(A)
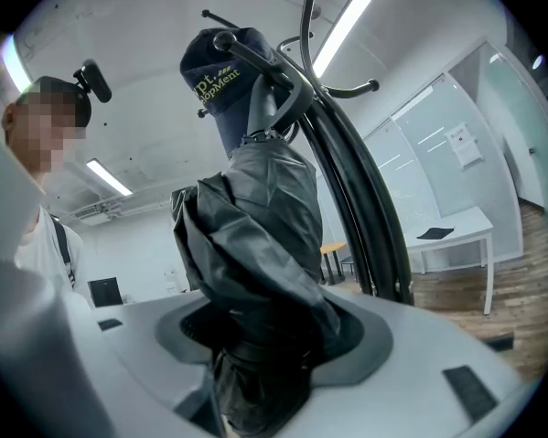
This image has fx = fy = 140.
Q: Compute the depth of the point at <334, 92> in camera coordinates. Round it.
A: 14 cm.
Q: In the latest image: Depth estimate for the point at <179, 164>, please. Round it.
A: 310 cm.
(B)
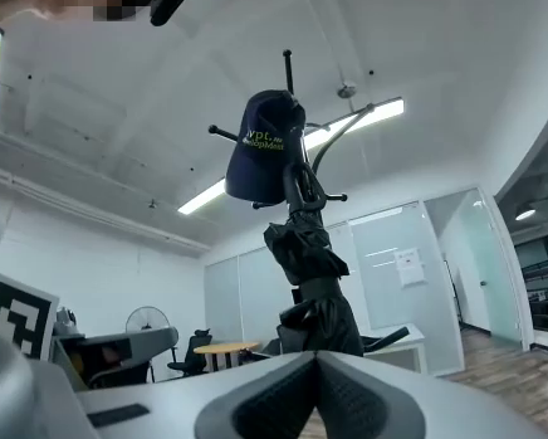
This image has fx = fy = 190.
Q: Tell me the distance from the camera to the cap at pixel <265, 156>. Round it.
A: 34 cm.
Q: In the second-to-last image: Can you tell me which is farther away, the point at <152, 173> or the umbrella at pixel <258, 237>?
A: The point at <152, 173>.
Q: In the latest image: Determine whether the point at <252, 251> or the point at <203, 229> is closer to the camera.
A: The point at <252, 251>.
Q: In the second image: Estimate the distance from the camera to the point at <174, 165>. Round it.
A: 342 cm.
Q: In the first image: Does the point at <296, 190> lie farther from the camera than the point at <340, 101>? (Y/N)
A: N.
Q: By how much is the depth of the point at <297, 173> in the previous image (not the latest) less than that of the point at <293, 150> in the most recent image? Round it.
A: 24 cm.
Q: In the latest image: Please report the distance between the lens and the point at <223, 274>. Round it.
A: 391 cm.
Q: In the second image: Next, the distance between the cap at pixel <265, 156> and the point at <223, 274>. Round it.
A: 392 cm.
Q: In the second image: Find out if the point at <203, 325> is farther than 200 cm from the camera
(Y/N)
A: Y.
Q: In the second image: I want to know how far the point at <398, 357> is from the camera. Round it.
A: 164 cm.
